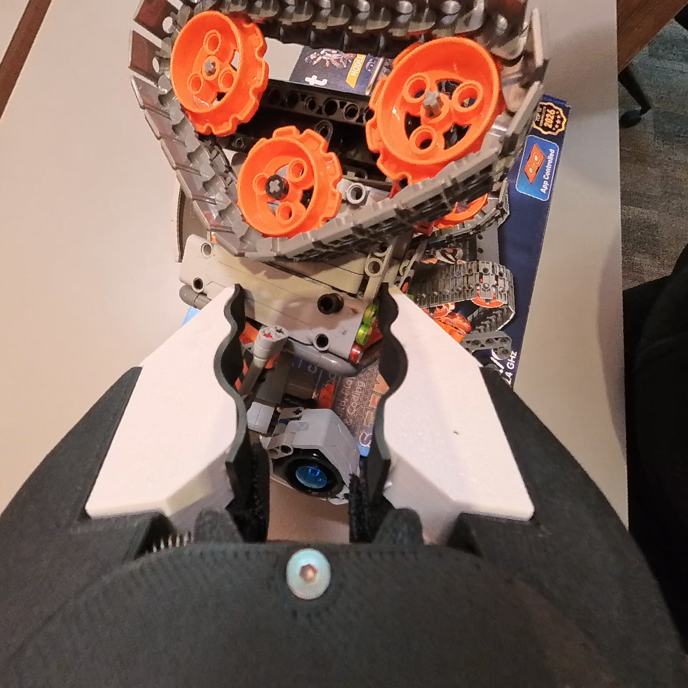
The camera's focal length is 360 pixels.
**Next: the spot at pixel (446, 79) or the spot at pixel (645, 511), which is closer to the camera?**
the spot at pixel (446, 79)

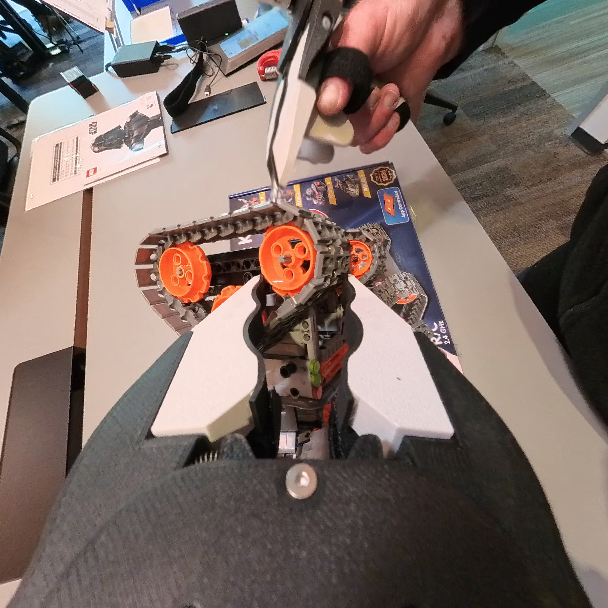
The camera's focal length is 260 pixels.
**Next: the spot at pixel (607, 367) or the spot at pixel (6, 75), which is closer to the camera?**
the spot at pixel (607, 367)

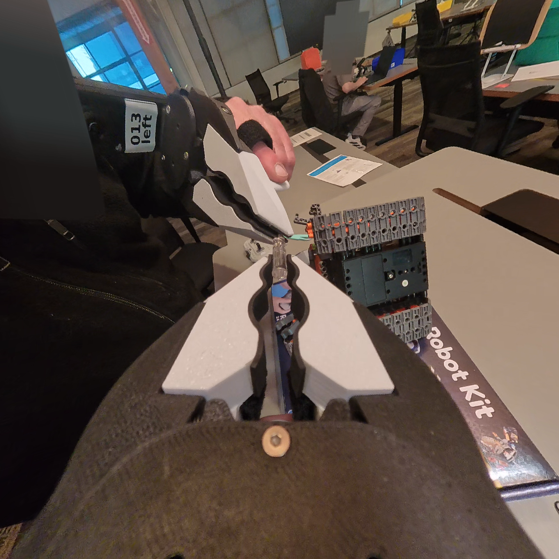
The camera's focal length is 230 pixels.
**Next: the spot at pixel (308, 146) or the spot at pixel (341, 165), which is closer to the camera?**
the spot at pixel (341, 165)

